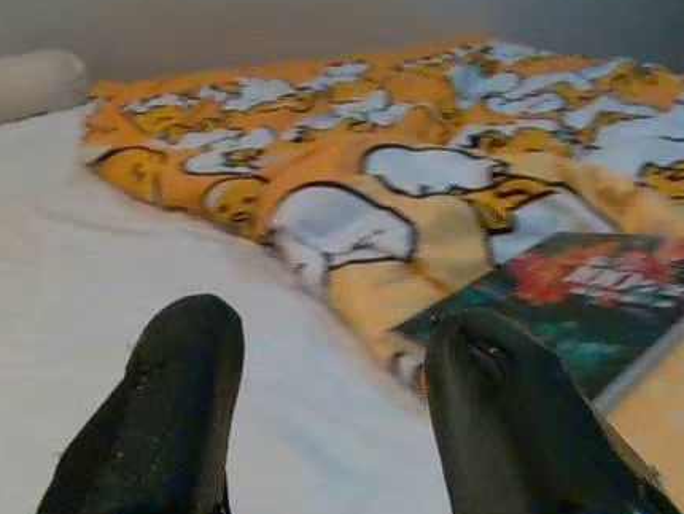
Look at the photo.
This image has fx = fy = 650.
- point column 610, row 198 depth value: 53.6 cm.
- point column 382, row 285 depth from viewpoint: 47.3 cm.
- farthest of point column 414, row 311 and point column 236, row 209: Point column 236, row 209.
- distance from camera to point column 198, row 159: 74.0 cm.
